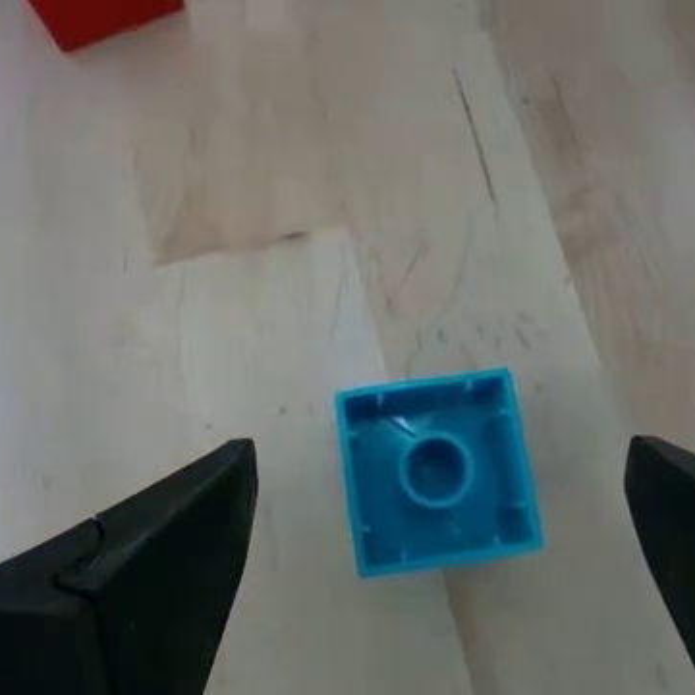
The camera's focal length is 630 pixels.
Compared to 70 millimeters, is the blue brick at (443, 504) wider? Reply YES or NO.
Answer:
NO
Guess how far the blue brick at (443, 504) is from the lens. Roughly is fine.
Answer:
It's 0.11 meters away.
